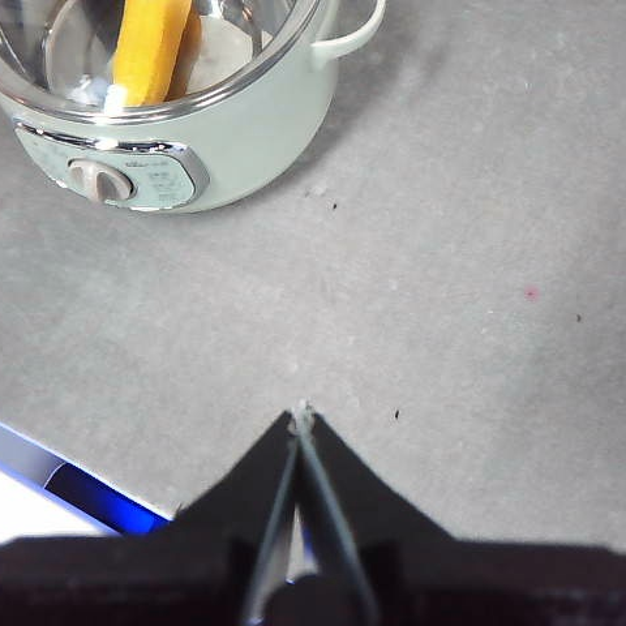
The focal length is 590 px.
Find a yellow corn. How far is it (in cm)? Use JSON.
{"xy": [154, 22], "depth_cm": 39.9}
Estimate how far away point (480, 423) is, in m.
0.410
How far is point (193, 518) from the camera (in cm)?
8.3
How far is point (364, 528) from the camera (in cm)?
8.1
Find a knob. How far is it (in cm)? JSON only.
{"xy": [99, 181], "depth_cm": 37.0}
